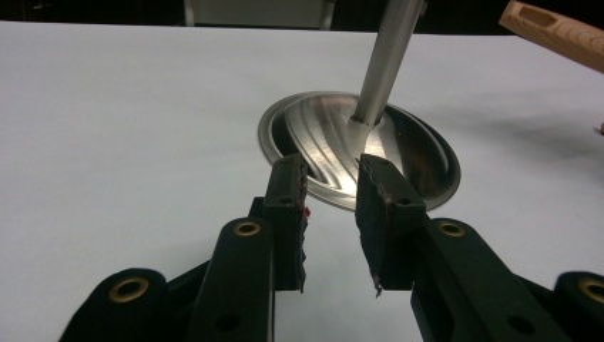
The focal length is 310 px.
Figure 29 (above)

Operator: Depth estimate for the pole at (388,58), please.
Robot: The camera is separated from the pole at (388,58) by 7.0 inches.
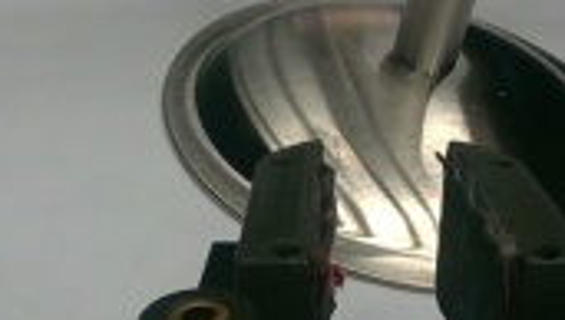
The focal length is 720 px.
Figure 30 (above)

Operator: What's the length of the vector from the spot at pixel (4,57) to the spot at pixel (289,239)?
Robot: The vector from the spot at pixel (4,57) to the spot at pixel (289,239) has a length of 6.6 inches.
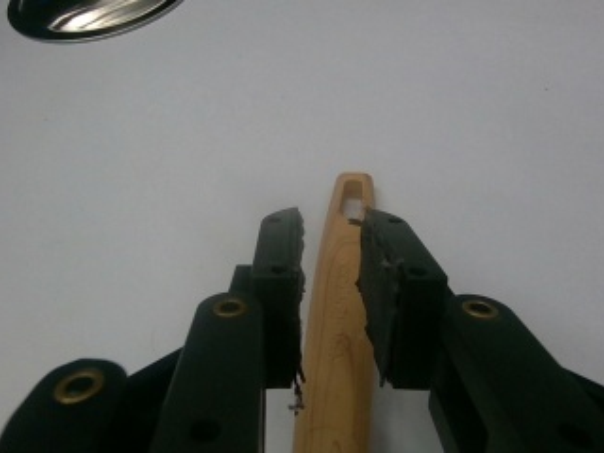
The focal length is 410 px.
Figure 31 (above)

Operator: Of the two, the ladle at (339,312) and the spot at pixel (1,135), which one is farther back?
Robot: Between the ladle at (339,312) and the spot at pixel (1,135), the more distant from the lens is the spot at pixel (1,135).
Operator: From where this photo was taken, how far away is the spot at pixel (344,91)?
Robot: In this image, the depth of the spot at pixel (344,91) is roughly 9.1 inches.
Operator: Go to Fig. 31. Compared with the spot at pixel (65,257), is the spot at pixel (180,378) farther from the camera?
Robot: no
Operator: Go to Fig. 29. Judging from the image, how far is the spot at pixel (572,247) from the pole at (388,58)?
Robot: distance from the spot at pixel (572,247) to the pole at (388,58) is roughly 6.0 inches
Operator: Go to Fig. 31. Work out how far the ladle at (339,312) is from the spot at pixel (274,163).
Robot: The real-world distance between the ladle at (339,312) and the spot at pixel (274,163) is approximately 3.7 inches.
